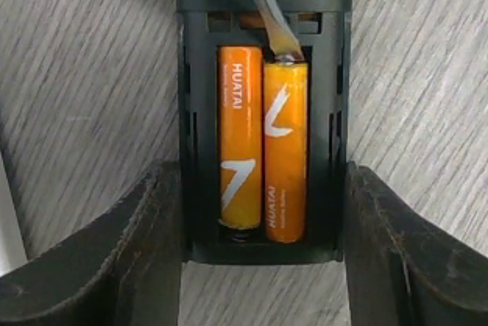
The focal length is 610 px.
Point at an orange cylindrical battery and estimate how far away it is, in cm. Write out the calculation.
Position in the image: (286, 81)
Edge pixels: (286, 64), (286, 242)
Apparent size = 242 − 64 = 178 px
Real size ≈ 4.1 cm
Depth = focal length × real size ÷ apparent size = 610 × 4.1 ÷ 178 = 14.1 cm
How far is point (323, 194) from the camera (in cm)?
14.2
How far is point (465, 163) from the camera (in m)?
0.156
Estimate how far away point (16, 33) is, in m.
0.146
